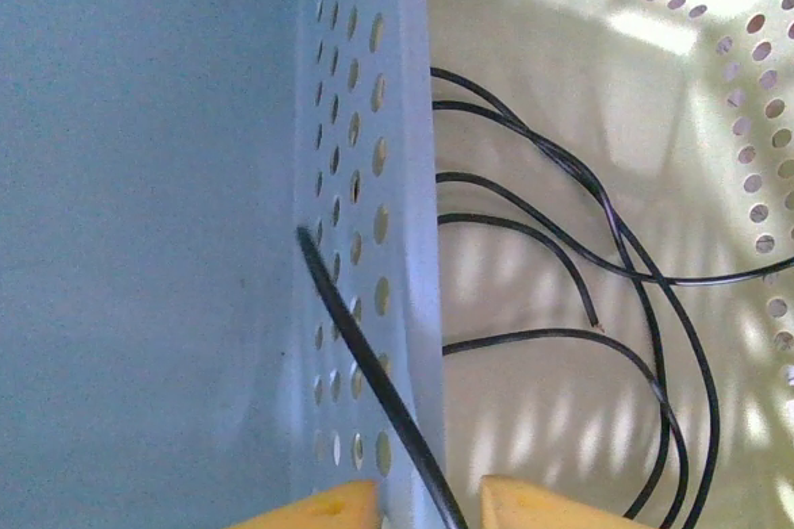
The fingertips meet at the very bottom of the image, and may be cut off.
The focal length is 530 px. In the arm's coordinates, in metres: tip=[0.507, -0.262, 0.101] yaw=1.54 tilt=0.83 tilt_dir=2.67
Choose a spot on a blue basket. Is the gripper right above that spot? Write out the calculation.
Blue basket: pixel (388, 257)
Going straight down, the gripper lands at: (430, 504)
Error right in the picture ~ -0.010 m
Error up in the picture ~ 0.043 m
Picture right, in the arm's axes = (cos(yaw), sin(yaw)) = (cos(1.54), sin(1.54)) = (0.031, 1.000)
Picture up, in the arm's axes = (-sin(yaw), cos(yaw)) = (-1.000, 0.031)
Move = error right * picture right + error up * picture up = -0.010 * (0.031, 1.000) + 0.043 * (-1.000, 0.031) = (-0.043, -0.009) m
Goal = tip + move = (0.507, -0.262) + (-0.043, -0.009) = (0.464, -0.271) m
Length of the move = sqrt((-0.043)**2 + (-0.009)**2) = 0.044 m
Lined up (within 0.02 m)? 0.044 >= 0.02, so no
